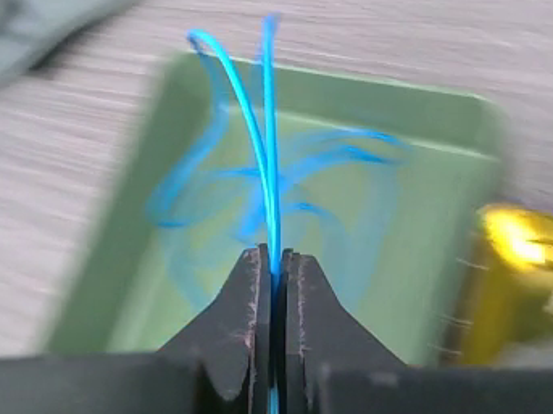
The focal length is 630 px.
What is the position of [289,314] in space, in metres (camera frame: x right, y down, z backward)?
(0.002, 0.018, -0.104)

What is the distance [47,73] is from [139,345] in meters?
0.230

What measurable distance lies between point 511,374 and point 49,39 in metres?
0.474

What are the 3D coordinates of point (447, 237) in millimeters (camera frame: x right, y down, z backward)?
(82, 15, -302)

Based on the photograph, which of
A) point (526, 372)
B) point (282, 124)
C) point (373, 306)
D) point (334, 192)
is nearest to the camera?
point (526, 372)

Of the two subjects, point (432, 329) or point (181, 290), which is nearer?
point (432, 329)

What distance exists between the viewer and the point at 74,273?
0.316 meters

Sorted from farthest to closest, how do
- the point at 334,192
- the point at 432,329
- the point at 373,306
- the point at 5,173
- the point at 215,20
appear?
the point at 5,173
the point at 215,20
the point at 334,192
the point at 373,306
the point at 432,329

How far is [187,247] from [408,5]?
187mm

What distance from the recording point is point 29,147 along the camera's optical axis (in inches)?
17.75

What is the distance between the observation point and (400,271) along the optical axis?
1.007 feet

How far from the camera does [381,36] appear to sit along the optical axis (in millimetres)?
357

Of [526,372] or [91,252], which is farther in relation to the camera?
[91,252]

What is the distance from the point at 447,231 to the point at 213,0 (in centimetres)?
22.8

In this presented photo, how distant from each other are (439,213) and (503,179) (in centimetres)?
3.5

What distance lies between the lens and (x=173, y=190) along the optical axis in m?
0.362

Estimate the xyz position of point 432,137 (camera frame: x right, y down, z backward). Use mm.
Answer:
(78, -35, -311)

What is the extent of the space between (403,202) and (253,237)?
0.085 meters

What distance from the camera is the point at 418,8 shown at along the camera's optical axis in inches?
13.88

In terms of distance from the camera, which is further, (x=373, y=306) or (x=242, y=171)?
(x=242, y=171)

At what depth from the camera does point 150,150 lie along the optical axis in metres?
0.335

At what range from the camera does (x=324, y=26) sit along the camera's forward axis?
0.376 meters

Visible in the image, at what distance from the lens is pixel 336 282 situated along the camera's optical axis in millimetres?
320
